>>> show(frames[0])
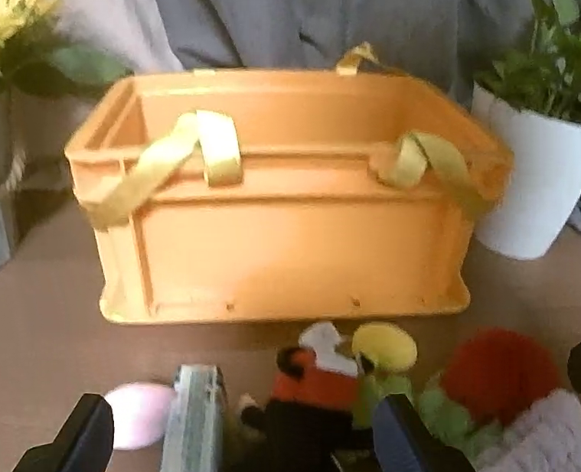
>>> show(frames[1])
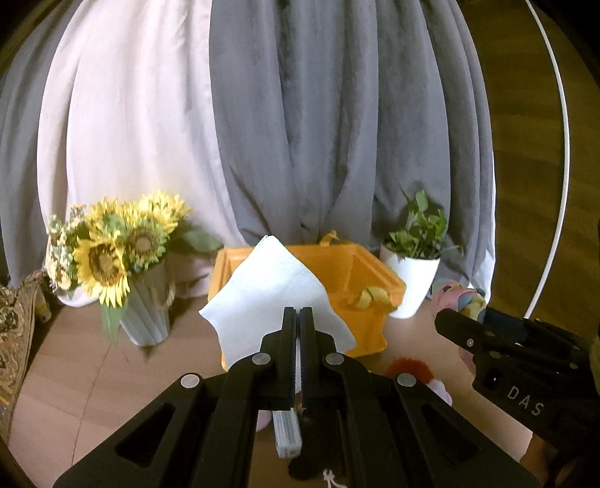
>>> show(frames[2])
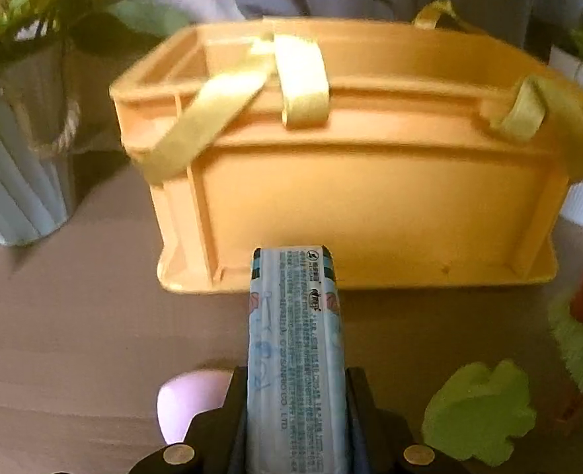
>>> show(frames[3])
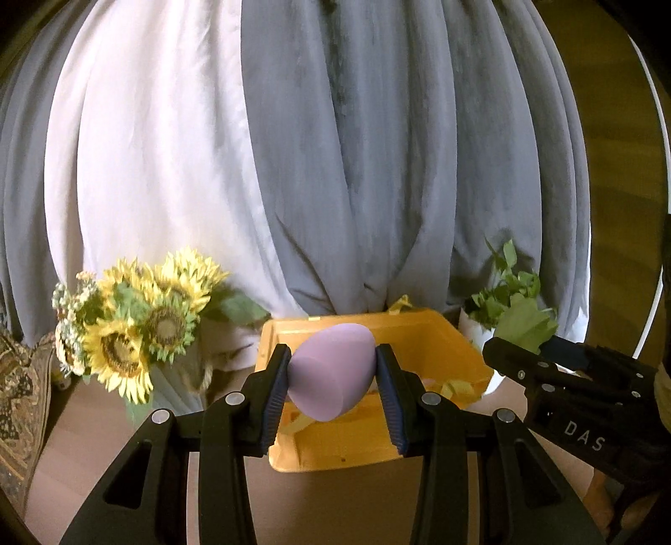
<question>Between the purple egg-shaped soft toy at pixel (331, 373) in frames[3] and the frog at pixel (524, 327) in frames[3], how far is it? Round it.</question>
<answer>12 cm.</answer>
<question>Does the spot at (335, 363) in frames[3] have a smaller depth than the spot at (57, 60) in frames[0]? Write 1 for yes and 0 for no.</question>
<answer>1</answer>
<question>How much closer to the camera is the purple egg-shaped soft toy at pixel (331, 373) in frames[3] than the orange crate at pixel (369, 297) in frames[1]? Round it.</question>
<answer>20 cm.</answer>
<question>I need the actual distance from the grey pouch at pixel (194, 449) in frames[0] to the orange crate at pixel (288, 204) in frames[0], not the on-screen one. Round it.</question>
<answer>16 cm.</answer>
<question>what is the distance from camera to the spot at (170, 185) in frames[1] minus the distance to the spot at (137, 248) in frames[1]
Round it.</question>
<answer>14 cm.</answer>
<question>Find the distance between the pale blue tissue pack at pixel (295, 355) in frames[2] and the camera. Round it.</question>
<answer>10 cm.</answer>
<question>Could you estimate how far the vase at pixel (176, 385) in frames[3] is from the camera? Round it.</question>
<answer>28 cm.</answer>
